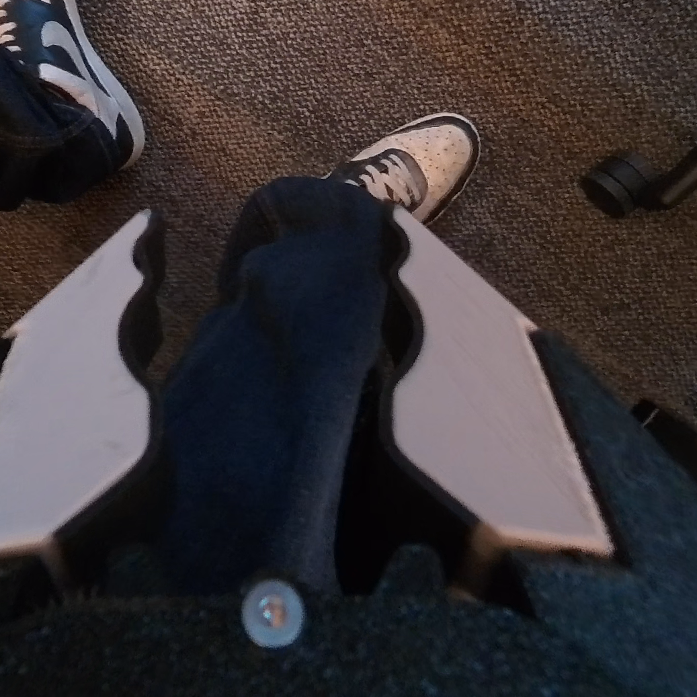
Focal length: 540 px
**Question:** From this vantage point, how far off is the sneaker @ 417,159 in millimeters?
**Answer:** In this image, the depth of the sneaker @ 417,159 is roughly 544 millimeters.

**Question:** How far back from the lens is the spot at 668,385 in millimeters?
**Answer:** The camera is separated from the spot at 668,385 by 692 millimeters.

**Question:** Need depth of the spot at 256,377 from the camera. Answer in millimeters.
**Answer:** From the viewpoint of this photo, the spot at 256,377 is 205 millimeters away.

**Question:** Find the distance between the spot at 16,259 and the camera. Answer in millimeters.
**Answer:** The spot at 16,259 has a depth from the camera of 607 millimeters.

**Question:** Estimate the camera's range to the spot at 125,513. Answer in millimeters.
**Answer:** The spot at 125,513 appears at a camera distance of 69 millimeters.

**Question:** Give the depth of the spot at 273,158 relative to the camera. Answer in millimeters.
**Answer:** The range from the camera to the spot at 273,158 is 591 millimeters.

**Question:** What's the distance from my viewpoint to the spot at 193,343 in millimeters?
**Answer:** From the viewpoint of this photo, the spot at 193,343 is 232 millimeters away.

